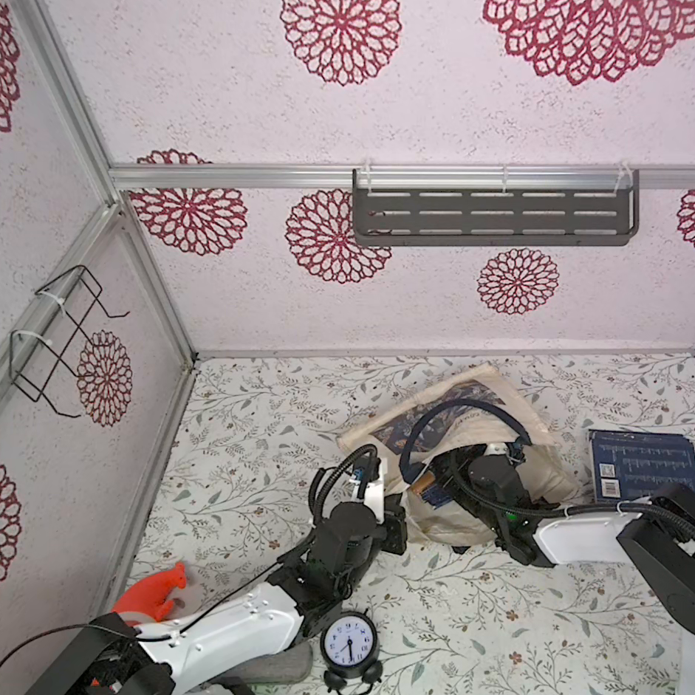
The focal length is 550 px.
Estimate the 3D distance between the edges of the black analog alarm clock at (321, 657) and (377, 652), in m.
0.083
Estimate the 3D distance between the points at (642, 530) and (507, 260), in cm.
71.2
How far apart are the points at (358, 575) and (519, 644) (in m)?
0.316
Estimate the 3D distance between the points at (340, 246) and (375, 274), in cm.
9.3
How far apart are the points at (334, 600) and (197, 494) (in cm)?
48.2
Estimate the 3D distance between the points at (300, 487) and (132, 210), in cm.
58.6
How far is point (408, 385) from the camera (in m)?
1.191
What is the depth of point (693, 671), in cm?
60.7
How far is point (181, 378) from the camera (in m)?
1.260
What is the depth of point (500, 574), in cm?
91.5
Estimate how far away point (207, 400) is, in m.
1.153
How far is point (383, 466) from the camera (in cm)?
75.0
